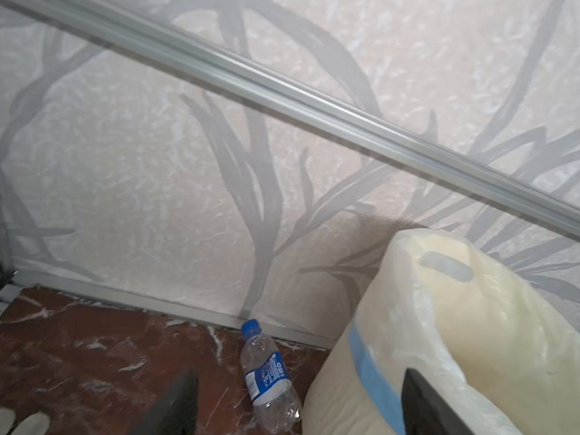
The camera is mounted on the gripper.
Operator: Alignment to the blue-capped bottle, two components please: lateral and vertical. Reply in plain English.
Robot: 3.2 centimeters left and 33.7 centimeters down in the end effector's frame.
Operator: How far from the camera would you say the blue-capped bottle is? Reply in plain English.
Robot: I'd say 44.7 centimeters.
